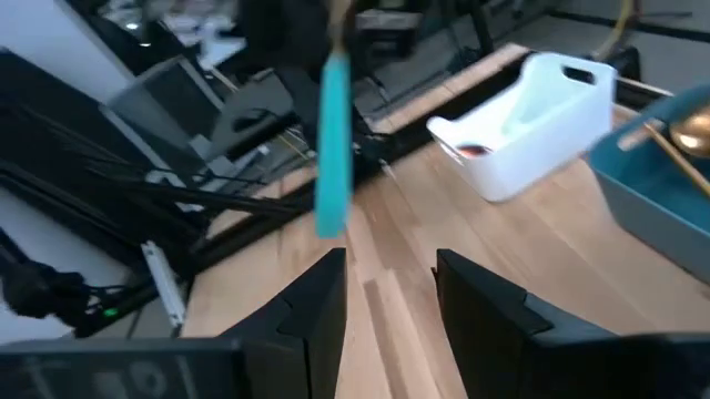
how far ahead along the gripper direction is the teal handle located at (333, 144)
In cm, please. Digits only.
9.5

Which way is the teal handle located at (333, 144) from the fingertips, left or right, and how far (cm)?
2.6 to the left

vertical distance from gripper axis to the teal handle located at (333, 144) (tool frame) (cm)?
1.5 up

